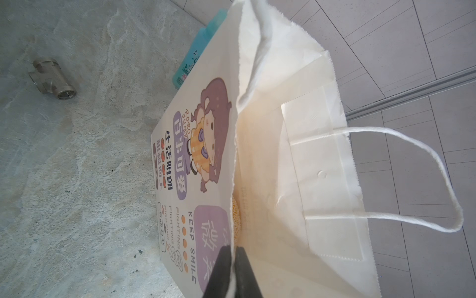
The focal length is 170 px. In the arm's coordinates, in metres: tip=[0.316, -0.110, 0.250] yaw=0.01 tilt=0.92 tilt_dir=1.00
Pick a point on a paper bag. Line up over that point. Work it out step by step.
Paper bag: at (196, 167)
Spot straight below the gripper: (208, 244)
Gap right in the picture ≈ 0.000 m
Gap up in the picture ≈ 0.053 m
Picture right, in the arm's axes = (cos(yaw), sin(yaw)) = (cos(0.01), sin(0.01)) = (1.000, 0.010)
Picture up, in the arm's axes = (-sin(yaw), cos(yaw)) = (-0.010, 1.000)
Move = gap right × picture right + gap up × picture up = 0.000 × (1.000, 0.010) + 0.053 × (-0.010, 1.000) = (-0.001, 0.053) m
New position = tip + move = (0.316, -0.110) + (-0.001, 0.053) = (0.315, -0.057) m
Length of the move = √((-0.001)² + 0.053²) = 0.053 m
Lined up to begin with (within 0.02 m)? 0.053 ≥ 0.02, so no
